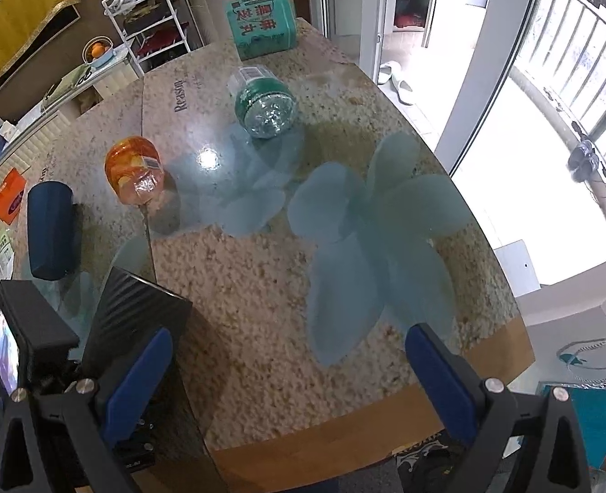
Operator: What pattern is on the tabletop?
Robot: It has large blue-grey flower shapes on a speckled brown background.
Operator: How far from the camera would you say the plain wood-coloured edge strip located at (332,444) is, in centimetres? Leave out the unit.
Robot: 19.0
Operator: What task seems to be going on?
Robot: The gripper seems to be handling or approaching a dark, ridged object at the left of the tabletop.
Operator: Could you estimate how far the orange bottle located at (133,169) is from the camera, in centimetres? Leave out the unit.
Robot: 23.7
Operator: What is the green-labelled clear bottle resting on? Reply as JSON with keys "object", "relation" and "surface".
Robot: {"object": "green-labelled clear bottle", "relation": "on", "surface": "tabletop"}
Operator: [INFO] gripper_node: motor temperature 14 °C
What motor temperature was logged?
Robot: The logged motor temperature was 14 °C.
